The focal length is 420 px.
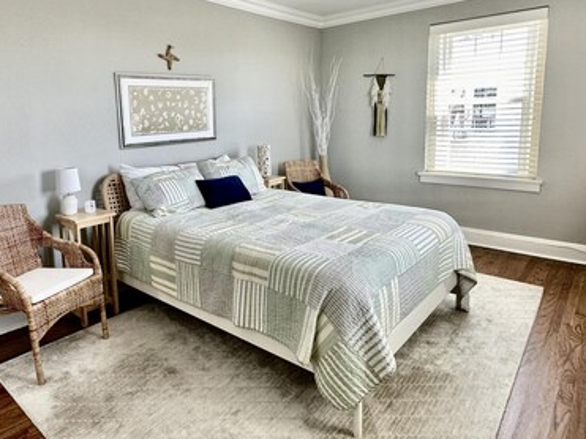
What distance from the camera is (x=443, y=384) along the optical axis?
251 centimetres

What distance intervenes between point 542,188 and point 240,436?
12.1 feet

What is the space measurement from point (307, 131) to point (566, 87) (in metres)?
2.69

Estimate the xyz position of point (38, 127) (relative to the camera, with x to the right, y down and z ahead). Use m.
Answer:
(-1.86, -0.68, 2.78)

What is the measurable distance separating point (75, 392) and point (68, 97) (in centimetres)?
204

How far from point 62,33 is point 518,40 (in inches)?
160

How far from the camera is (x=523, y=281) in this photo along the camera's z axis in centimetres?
388

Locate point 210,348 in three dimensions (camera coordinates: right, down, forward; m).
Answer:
(-0.55, 0.81, 2.74)

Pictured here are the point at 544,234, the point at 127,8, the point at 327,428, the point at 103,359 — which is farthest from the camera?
the point at 544,234

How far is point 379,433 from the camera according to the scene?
6.99ft

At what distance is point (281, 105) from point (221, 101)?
1.01 m

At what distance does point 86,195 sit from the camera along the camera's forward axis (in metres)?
3.18

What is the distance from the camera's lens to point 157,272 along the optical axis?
285cm

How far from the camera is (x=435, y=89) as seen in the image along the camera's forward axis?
4609 millimetres

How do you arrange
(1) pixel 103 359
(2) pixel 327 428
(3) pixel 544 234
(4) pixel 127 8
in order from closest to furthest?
(2) pixel 327 428
(1) pixel 103 359
(4) pixel 127 8
(3) pixel 544 234

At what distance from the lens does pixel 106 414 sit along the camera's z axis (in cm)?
212

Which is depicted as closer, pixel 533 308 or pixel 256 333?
pixel 256 333

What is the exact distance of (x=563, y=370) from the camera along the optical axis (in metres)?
2.67

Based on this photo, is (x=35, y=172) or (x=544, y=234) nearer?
(x=35, y=172)

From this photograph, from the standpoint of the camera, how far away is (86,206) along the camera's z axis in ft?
9.99

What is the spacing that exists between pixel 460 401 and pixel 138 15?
3.53m

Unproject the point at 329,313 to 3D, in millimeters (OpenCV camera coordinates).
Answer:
(155, 429, 2068)
